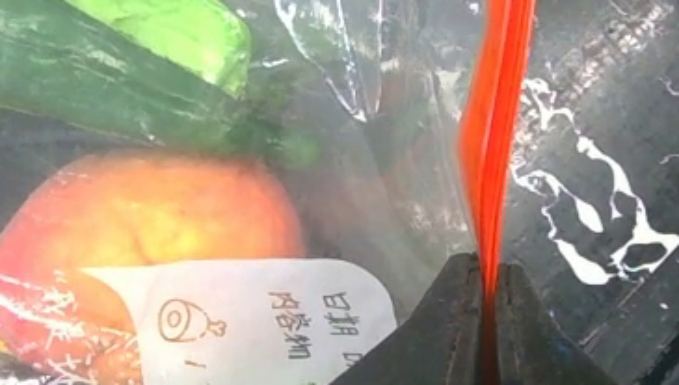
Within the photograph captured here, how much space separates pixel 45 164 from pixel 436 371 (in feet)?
0.669

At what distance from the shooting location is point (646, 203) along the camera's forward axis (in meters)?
0.292

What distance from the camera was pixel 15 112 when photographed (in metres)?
0.263

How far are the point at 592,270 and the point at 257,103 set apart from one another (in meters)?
0.137

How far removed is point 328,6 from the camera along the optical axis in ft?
0.888

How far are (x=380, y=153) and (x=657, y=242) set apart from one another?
11.3 cm

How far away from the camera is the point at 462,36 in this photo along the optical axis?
0.268m

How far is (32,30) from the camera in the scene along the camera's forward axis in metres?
0.254

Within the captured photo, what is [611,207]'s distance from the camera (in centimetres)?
29.2

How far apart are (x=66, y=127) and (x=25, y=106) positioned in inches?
0.49

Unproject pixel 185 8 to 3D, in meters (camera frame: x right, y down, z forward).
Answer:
(-0.046, -0.057, 0.259)

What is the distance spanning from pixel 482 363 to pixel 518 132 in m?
0.195

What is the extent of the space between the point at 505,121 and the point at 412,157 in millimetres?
155

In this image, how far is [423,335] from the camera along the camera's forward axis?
0.336ft

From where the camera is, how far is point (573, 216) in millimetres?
292

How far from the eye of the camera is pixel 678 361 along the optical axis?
305 mm

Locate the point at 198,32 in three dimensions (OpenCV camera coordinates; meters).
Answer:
(-0.042, -0.049, 0.259)

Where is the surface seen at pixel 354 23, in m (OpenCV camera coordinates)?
(0.006, -0.056, 0.272)

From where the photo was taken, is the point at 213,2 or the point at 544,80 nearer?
the point at 213,2
